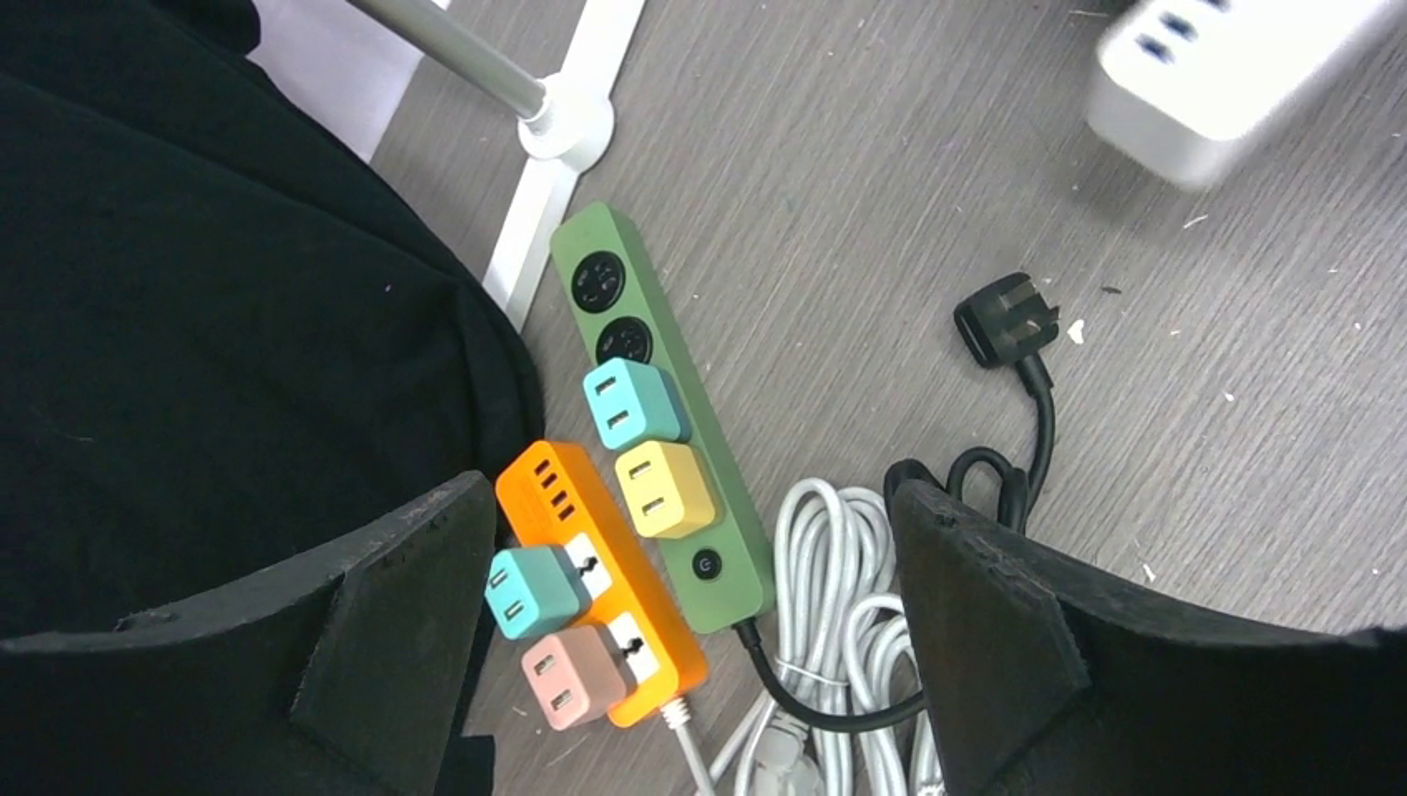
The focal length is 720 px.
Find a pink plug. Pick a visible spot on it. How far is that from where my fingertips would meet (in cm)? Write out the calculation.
Where the fingertips would meet: pixel (691, 488), depth ≈ 14.9 cm
Pink plug: pixel (569, 662), depth ≈ 32.9 cm
Ahead = object depth − fingertip depth = 32.9 − 14.9 = 18.0 cm
Right of the fingertips ≈ -5.9 cm
Down from the fingertips ≈ 10.2 cm
Distance = √(ahead² + right² + down²) = √(18.0² + (-5.9)² + 10.2²) = 21.5 cm
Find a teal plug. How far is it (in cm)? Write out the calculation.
Pixel: (632, 398)
Edge pixels: (622, 359), (645, 440)
Size in the image = √((645 − 622)² + (440 − 359)²) = 84 px
True size ≈ 4.0 cm
Depth = focal length × true size / size in the image = 720 × 4.0 / 84 = 34.3 cm
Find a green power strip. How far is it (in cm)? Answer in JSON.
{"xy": [720, 556], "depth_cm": 35.0}
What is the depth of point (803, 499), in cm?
36.1
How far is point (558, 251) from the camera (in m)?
0.423
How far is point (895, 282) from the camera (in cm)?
35.9
